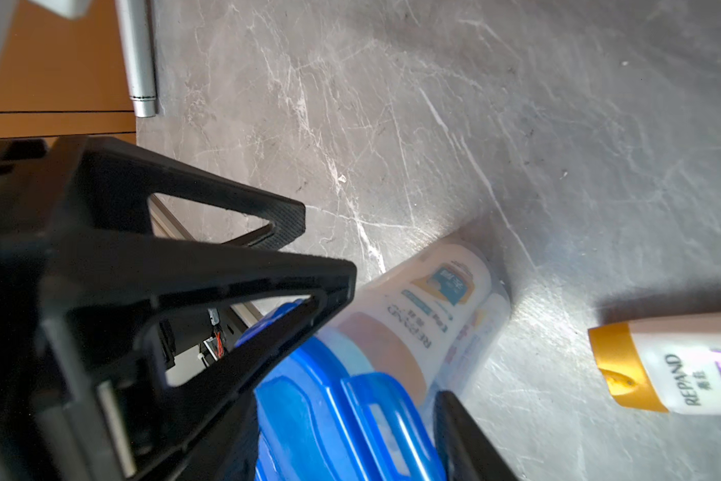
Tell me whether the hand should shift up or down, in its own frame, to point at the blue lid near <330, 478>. Down.
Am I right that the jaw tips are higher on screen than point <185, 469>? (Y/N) Y.
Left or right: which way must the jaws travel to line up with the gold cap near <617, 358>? Right.
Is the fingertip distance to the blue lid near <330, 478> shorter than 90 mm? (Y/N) Y.
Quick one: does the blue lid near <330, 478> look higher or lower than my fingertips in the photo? Lower.
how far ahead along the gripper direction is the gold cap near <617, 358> 5.6 cm.
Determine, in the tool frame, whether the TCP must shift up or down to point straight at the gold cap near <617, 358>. Down.
